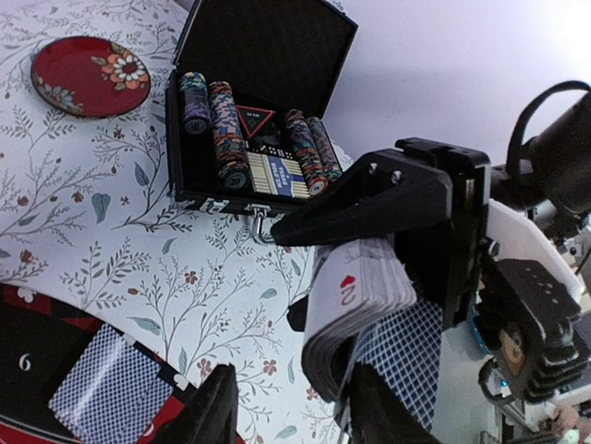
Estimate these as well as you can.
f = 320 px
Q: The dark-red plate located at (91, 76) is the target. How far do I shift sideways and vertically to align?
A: left 25.1cm, up 11.3cm
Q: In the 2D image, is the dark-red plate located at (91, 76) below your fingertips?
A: no
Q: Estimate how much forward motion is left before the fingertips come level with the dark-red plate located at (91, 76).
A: 29.1cm
